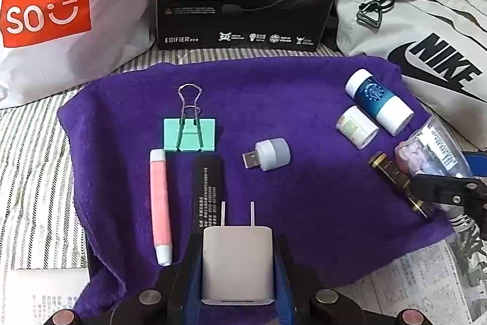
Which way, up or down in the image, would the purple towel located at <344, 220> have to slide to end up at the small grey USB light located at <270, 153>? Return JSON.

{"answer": "up"}

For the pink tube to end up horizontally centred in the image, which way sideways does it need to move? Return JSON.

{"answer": "right"}

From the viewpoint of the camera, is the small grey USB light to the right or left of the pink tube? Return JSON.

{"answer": "right"}

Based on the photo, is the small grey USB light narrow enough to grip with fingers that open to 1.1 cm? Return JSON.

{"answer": false}

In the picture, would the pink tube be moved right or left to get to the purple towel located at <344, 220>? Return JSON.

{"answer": "right"}

